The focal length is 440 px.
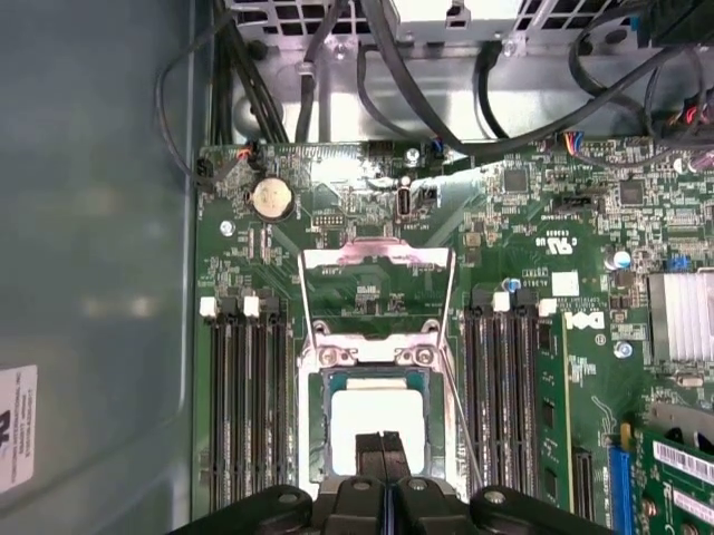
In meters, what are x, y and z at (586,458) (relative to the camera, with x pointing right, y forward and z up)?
(0.106, 0.201, -0.086)

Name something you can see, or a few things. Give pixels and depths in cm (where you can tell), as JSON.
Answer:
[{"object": "thin wire locking lever", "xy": [459, 406]}, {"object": "cpu cover", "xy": [378, 256], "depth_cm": 22.0}]

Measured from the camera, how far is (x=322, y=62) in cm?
24.6

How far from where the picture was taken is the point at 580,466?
0.20m

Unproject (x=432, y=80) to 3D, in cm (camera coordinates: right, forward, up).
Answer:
(4.3, 24.3, 10.6)

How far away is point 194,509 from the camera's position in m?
0.21

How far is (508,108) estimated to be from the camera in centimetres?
24.0

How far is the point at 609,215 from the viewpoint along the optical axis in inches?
8.68

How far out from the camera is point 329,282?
22.1cm

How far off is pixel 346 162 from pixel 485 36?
0.09 m

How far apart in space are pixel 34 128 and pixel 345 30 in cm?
16.9

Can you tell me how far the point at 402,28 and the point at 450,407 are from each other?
0.537ft

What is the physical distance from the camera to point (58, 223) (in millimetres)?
129

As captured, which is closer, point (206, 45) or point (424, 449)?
point (424, 449)

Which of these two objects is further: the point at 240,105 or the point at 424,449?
the point at 240,105

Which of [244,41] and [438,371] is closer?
[438,371]

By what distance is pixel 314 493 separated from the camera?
210mm

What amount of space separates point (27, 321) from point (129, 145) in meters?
0.08
